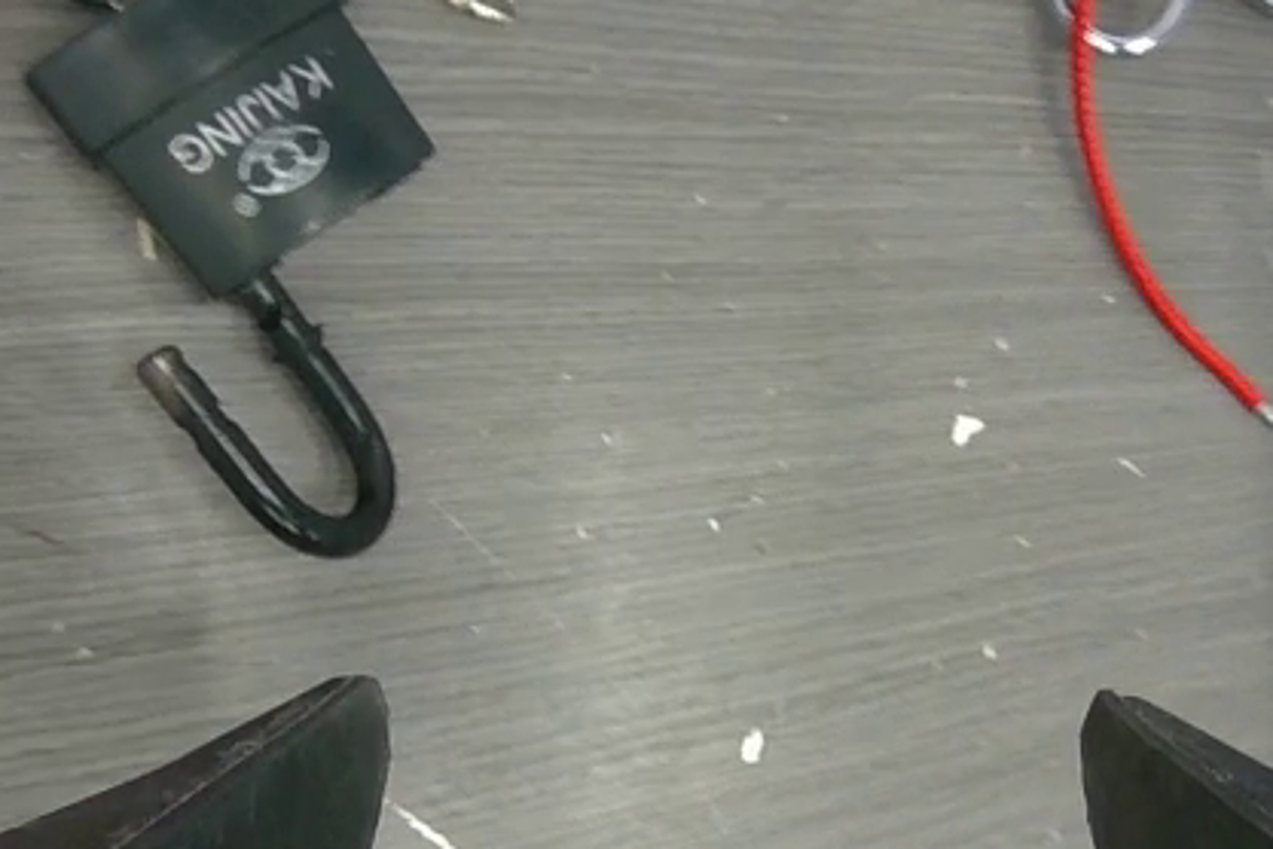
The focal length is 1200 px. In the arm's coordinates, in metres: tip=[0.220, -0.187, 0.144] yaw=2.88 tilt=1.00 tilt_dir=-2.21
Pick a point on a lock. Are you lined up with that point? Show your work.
Lock: at (230, 96)
Where the gripper would land if lowered vertically: (436, 656)
Gap right in the image ≈ -0.048 m
Gap up in the image ≈ 0.102 m
Image right, in the arm's axes = (cos(yaw), sin(yaw)) = (cos(2.88), sin(2.88)) = (-0.966, 0.259)
Image up, in the arm's axes = (-sin(yaw), cos(yaw)) = (-0.259, -0.966)
Move = gap right × image right + gap up × image up = -0.048 × (-0.966, 0.259) + 0.102 × (-0.259, -0.966) = (0.020, -0.111) m
Goal = tip + move = (0.220, -0.187) + (0.020, -0.111) = (0.240, -0.298) m
Length of the move = √(0.020² + (-0.111)²) = 0.113 m
Lined up (within 0.02 m)? 0.113 ≥ 0.02, so no
